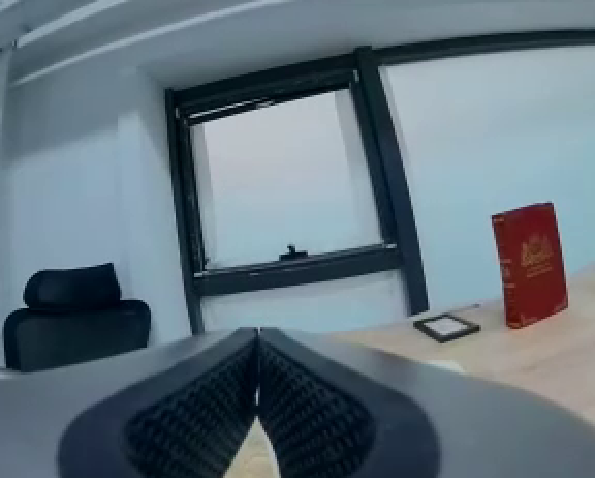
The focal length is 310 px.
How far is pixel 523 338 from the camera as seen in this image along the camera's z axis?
631 millimetres

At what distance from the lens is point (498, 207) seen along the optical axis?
1.267 meters

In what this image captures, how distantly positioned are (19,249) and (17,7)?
97.5cm

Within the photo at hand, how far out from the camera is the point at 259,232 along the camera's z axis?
1322 millimetres

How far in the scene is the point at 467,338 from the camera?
720 millimetres

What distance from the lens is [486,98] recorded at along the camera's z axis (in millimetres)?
1258

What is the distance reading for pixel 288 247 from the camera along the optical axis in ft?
4.328

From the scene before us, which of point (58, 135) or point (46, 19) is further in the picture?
point (58, 135)

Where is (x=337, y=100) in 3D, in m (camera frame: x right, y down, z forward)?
(0.190, -0.601, 1.287)

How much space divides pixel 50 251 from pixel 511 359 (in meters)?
1.445

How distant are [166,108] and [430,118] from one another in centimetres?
118.6

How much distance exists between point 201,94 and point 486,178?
1321 millimetres

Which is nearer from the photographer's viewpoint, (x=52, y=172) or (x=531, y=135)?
(x=52, y=172)

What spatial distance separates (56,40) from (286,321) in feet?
5.218

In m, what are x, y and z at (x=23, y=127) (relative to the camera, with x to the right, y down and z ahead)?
(-1.218, -0.447, 1.018)

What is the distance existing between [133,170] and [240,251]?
1.827 ft

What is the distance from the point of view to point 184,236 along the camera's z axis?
4.127 ft

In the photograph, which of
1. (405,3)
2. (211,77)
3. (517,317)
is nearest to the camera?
(517,317)

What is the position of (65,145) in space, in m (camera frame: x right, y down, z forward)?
(-0.929, -0.340, 1.007)

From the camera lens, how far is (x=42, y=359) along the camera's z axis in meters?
0.820

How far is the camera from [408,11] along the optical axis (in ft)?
3.165

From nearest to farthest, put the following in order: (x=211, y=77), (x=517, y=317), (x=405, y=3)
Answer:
(x=517, y=317) < (x=405, y=3) < (x=211, y=77)
